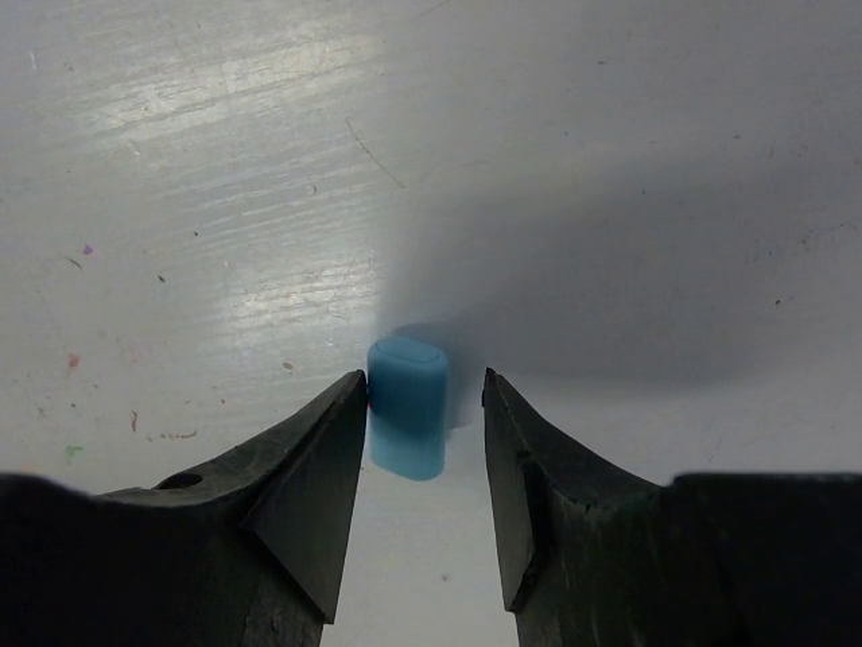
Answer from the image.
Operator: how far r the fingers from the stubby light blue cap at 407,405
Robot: 0.7 cm
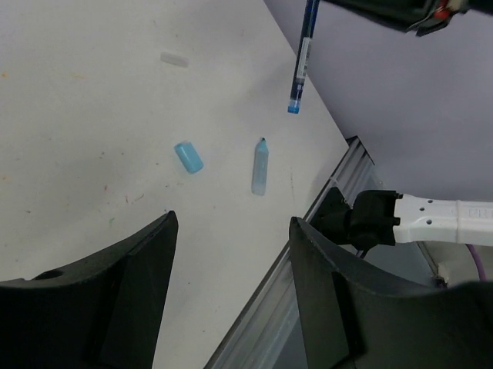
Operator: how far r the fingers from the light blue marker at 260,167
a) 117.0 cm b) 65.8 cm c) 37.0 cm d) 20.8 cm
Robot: c
